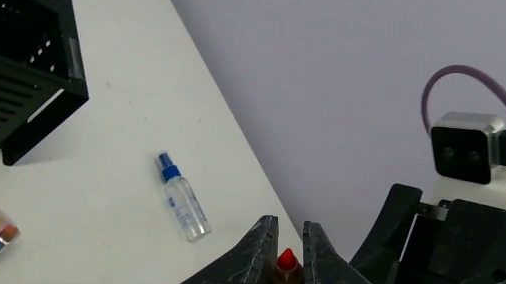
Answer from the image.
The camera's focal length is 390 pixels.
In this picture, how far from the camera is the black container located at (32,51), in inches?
14.0 inches
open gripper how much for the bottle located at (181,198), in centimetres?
3.6 centimetres
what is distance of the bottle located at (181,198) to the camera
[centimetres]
54.0 centimetres
